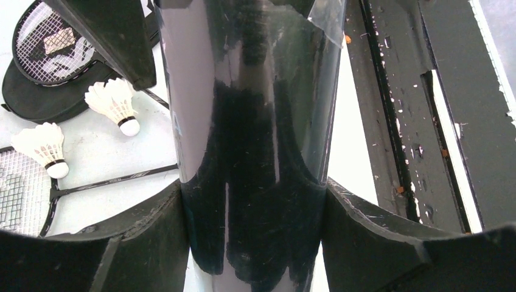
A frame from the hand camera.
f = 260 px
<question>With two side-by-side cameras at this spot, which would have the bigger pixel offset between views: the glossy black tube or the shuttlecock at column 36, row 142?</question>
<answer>the glossy black tube</answer>
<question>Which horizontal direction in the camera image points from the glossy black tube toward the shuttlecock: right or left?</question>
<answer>left</answer>
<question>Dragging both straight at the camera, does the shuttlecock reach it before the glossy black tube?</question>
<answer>no</answer>
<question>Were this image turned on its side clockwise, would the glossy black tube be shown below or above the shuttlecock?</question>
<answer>below</answer>
